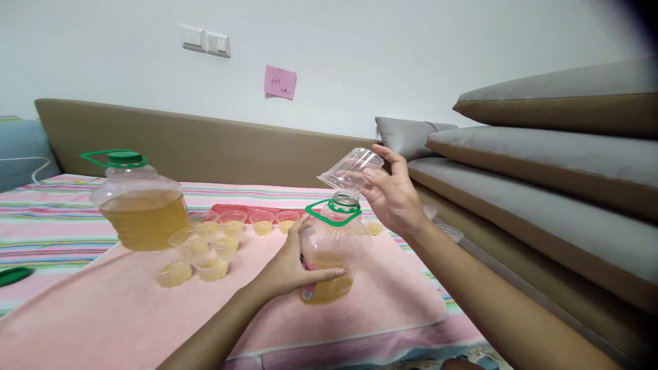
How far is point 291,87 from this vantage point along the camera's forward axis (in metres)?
0.793

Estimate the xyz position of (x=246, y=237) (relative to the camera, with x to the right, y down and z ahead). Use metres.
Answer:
(-0.222, 0.202, 0.482)

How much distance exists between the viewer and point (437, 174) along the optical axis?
0.646 m

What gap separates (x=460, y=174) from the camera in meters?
0.583

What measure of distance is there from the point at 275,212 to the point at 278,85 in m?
0.775

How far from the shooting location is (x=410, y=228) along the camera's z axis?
0.644 feet

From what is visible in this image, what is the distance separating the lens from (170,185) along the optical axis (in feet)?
1.198

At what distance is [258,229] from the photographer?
488 millimetres

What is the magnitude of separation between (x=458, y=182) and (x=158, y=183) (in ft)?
2.776

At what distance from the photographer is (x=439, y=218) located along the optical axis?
613mm

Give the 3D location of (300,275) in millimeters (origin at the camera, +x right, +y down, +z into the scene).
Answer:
(-32, 171, 237)

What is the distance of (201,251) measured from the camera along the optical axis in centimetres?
38.2

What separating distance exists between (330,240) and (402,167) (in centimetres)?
17.0

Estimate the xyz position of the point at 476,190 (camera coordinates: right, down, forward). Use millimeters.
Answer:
(476, 19, 507)

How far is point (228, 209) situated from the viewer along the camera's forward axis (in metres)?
0.553
